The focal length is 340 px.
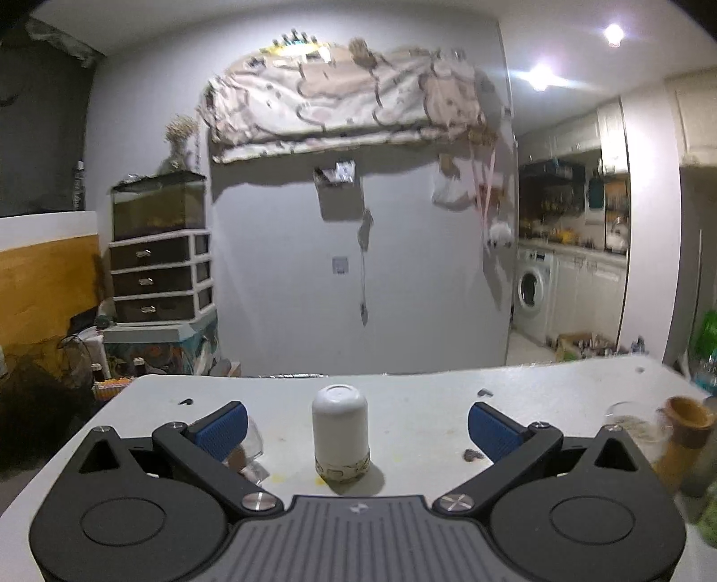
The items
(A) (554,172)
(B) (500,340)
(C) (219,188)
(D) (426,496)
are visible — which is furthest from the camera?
(A) (554,172)

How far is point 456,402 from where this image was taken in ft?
1.65

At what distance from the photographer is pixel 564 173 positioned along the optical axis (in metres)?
2.26

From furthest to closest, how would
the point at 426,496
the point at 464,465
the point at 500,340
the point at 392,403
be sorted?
1. the point at 500,340
2. the point at 392,403
3. the point at 464,465
4. the point at 426,496

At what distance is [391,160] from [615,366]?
0.91m

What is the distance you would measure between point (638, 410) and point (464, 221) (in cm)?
98.0

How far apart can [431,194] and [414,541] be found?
115.5 centimetres

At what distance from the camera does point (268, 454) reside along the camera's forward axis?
15.36 inches

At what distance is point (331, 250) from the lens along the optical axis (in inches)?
44.05

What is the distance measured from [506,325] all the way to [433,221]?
1.615ft

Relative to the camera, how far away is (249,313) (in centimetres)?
117.1

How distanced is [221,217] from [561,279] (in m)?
2.40

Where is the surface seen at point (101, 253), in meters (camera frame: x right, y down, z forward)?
(-1.061, -0.303, 1.060)

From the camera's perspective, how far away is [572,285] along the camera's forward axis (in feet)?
6.95

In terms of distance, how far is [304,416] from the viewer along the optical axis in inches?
18.70

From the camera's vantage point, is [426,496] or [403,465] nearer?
[426,496]

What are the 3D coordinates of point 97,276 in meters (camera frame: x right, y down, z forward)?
(-1.064, -0.206, 1.056)

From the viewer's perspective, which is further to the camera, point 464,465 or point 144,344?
point 144,344

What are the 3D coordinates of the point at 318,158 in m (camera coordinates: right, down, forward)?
(-0.129, -0.565, 1.016)

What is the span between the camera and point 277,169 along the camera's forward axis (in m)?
1.02

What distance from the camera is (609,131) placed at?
1399mm

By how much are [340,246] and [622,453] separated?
1102mm

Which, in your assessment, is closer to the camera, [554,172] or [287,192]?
[287,192]
